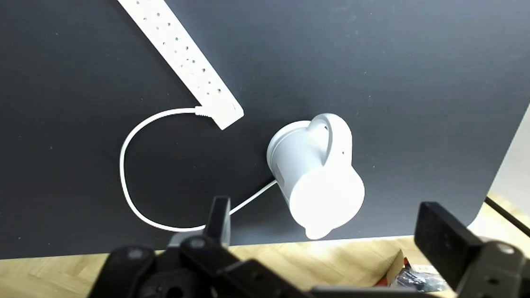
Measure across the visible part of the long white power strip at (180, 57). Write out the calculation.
Real size ≈ 5.4 cm
Opposite edges: (170, 66), (196, 45)
Apparent size = √((196 - 170)² + (66 - 45)²) = 33 px
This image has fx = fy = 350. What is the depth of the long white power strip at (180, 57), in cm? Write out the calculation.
Depth = focal length · real size / apparent size = 350 · 5.4 / 33 = 57.3 cm
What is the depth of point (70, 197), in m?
0.677
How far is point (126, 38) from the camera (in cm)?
55.0
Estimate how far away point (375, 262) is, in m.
2.001
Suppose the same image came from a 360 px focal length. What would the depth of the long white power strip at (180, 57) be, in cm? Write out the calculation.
Depth = focal length · real size / apparent size = 360 · 5.4 / 33 = 58.9 cm
